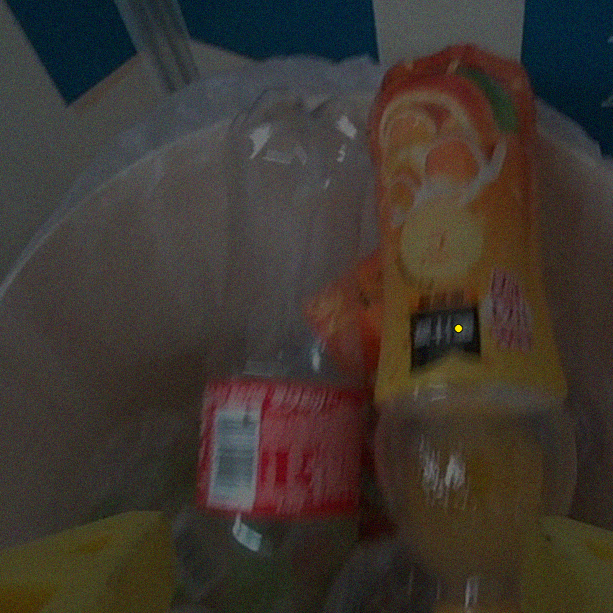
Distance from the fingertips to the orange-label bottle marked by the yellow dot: 11 cm.
